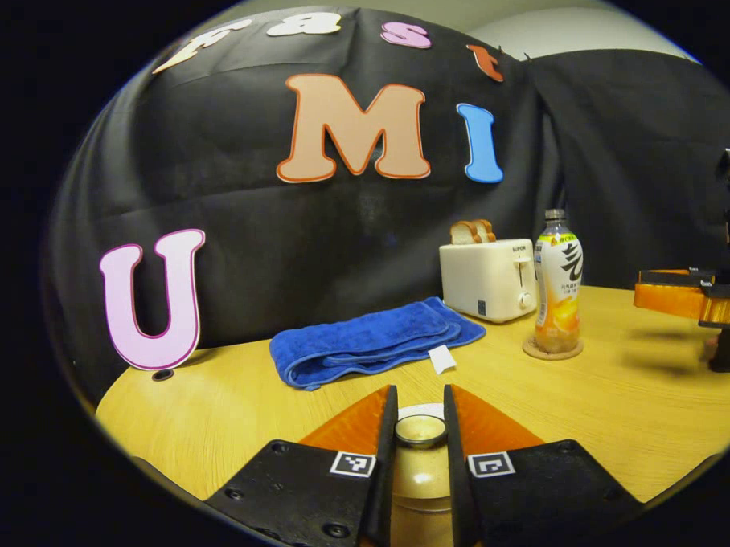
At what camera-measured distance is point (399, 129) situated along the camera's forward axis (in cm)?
50.9

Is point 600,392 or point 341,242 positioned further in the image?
point 341,242

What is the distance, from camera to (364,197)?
0.523 metres

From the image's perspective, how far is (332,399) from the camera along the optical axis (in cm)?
26.9

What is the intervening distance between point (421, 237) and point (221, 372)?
522mm

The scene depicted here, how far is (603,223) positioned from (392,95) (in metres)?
0.770

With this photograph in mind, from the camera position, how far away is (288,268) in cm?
51.5

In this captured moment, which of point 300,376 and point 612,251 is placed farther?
point 612,251

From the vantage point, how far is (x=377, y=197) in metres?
0.532

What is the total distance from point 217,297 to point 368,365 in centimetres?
35.5

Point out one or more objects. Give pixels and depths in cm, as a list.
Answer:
- teacup lid (421,431): 9.5 cm

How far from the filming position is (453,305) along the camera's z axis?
0.532m

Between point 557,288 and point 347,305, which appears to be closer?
point 557,288

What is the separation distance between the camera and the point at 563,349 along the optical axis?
249 mm

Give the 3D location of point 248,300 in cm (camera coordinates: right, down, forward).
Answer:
(-24.6, 6.3, 49.9)

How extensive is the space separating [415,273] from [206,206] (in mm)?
494

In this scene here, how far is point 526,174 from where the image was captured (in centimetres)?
64.2

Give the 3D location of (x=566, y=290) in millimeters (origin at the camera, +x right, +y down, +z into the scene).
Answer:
(244, 24, 245)
